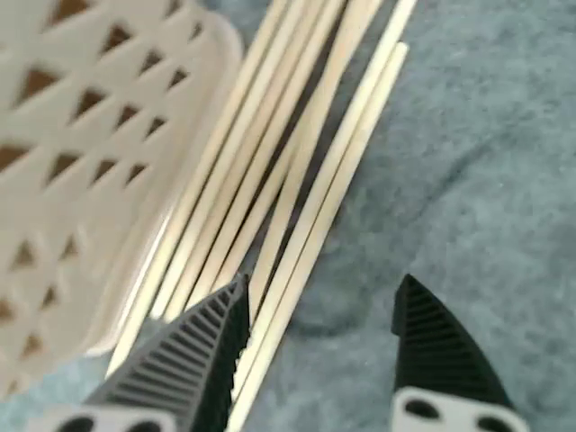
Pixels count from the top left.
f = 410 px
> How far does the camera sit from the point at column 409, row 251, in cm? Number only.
14.2
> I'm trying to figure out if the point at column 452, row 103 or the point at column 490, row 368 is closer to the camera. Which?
point at column 490, row 368
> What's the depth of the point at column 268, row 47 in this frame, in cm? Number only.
14.0
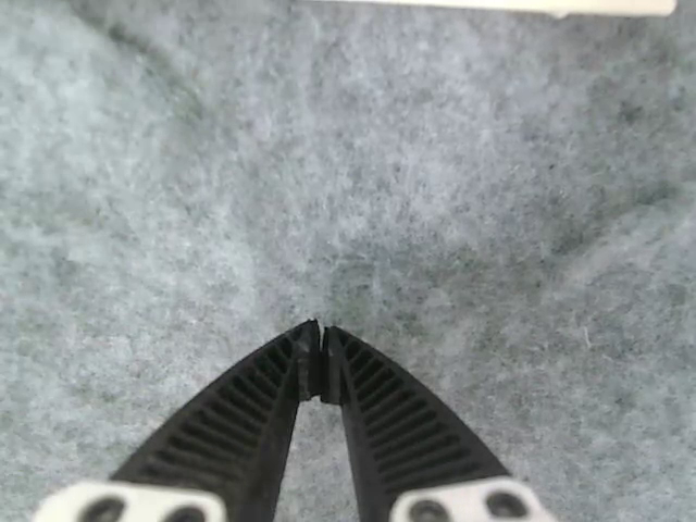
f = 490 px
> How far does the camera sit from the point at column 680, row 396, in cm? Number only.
13.8
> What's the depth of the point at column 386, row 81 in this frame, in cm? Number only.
11.2
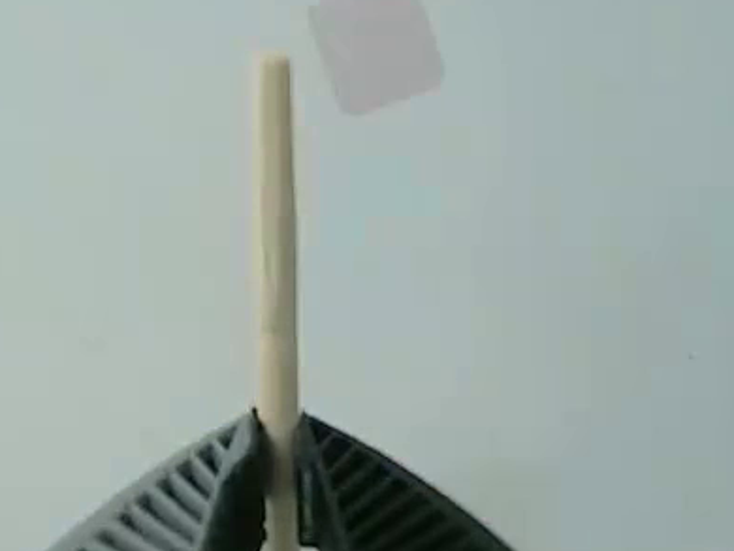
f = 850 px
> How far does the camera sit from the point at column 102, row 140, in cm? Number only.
38.9
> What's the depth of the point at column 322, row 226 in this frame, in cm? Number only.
42.3
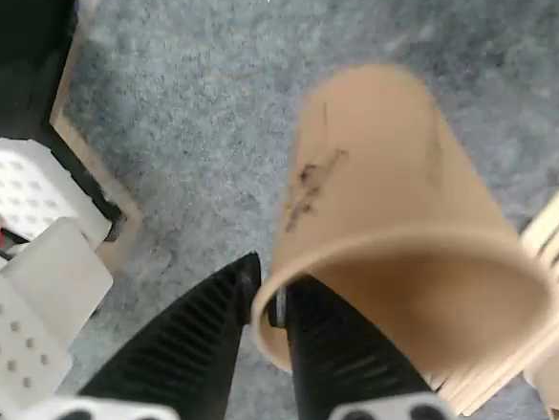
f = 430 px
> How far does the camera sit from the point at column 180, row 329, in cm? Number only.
9.6
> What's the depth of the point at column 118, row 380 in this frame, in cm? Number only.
8.3
